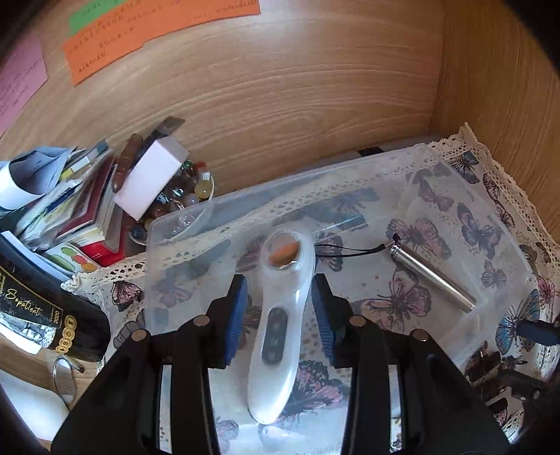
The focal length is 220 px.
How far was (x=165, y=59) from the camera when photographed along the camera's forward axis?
0.142 meters

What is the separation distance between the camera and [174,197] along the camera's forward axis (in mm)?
195

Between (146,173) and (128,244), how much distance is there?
0.075 metres

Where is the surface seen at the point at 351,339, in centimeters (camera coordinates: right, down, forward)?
(2.7, 4.3, 7.1)

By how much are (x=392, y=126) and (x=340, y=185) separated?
187 mm

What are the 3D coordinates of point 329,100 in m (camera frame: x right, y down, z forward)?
(0.064, -0.165, 0.243)

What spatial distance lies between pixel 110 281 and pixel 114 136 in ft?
0.525

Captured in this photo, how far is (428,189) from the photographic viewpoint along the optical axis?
228 mm

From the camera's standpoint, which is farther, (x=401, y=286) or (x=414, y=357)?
(x=401, y=286)

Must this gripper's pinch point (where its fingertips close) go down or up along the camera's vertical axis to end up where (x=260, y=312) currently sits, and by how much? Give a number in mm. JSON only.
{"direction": "down", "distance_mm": 36}

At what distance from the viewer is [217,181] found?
0.888ft

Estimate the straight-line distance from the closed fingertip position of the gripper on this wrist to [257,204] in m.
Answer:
0.088

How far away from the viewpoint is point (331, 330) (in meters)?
0.074

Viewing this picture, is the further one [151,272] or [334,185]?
[334,185]

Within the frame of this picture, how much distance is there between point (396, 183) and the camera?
0.239m

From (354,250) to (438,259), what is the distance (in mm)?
93

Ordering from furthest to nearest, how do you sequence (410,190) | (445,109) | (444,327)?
1. (445,109)
2. (410,190)
3. (444,327)

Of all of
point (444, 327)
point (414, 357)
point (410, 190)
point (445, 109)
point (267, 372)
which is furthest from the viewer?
point (445, 109)

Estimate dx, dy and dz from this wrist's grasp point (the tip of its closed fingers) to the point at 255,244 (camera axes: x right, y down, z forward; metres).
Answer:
(-0.024, -0.017, 0.078)

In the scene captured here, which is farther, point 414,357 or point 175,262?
point 175,262

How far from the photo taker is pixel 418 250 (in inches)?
7.17

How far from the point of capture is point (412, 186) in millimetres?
233

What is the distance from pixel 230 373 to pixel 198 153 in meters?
0.233

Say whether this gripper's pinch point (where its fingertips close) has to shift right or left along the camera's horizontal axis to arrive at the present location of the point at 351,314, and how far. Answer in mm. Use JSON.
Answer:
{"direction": "right", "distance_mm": 30}

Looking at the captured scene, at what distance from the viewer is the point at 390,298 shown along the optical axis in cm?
15.8

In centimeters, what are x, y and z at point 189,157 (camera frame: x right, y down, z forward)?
(-10.9, -8.3, 23.4)

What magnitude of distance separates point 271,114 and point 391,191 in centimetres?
17.2
